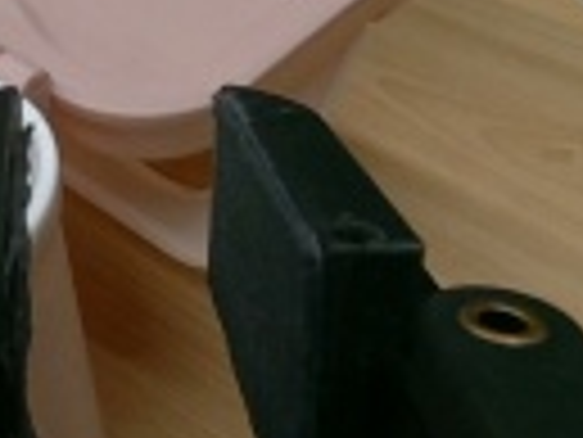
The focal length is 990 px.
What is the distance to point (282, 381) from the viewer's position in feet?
0.273

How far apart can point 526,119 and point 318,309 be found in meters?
0.288

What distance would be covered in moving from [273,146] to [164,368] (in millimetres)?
210

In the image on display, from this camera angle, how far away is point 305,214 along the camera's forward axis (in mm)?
79

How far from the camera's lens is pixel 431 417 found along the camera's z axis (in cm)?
7.2

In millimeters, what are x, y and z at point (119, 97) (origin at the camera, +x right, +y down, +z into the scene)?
(-35, -25, 199)

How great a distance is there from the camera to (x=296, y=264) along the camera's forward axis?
7.8cm

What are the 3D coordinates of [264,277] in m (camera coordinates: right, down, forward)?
(-0.003, 0.005, 0.086)

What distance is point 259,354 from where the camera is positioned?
88 millimetres

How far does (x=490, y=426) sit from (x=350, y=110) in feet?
0.962

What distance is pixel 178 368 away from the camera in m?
0.291

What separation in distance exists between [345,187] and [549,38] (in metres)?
0.311

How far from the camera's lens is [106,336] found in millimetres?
295

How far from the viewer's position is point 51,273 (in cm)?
17.8

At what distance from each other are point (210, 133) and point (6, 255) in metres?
0.127

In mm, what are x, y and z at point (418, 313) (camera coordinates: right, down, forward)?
(9, 7, 77)

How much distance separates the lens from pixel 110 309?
0.301 meters
